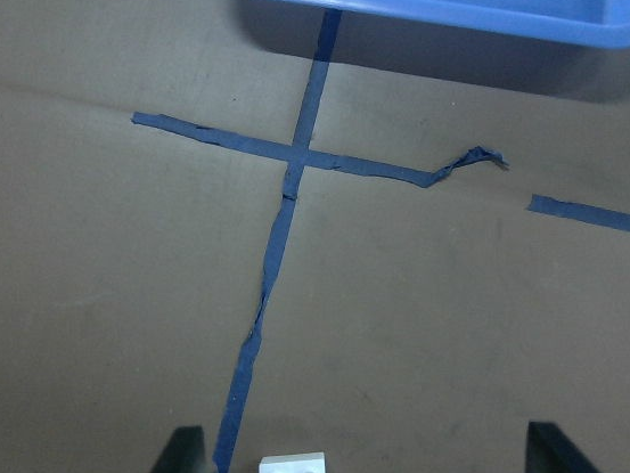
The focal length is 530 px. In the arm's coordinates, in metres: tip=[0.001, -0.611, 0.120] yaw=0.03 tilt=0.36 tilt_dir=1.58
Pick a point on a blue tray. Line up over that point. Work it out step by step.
Blue tray: pixel (606, 10)
Where the gripper would land: (347, 415)
Gap right in the picture ≈ 0.165 m
Gap up in the picture ≈ 0.232 m
Picture right, in the arm's axes = (cos(yaw), sin(yaw)) = (cos(0.03), sin(0.03)) = (1.000, 0.030)
Picture up, in the arm's axes = (-sin(yaw), cos(yaw)) = (-0.030, 1.000)
Move = gap right × picture right + gap up × picture up = 0.165 × (1.000, 0.030) + 0.232 × (-0.030, 1.000) = (0.158, 0.237) m
New position = tip + move = (0.001, -0.611) + (0.158, 0.237) = (0.159, -0.374) m
Length of the move = √(0.158² + 0.237²) = 0.285 m
Lined up already (within 0.02 m)? 0.285 ≥ 0.02, so no
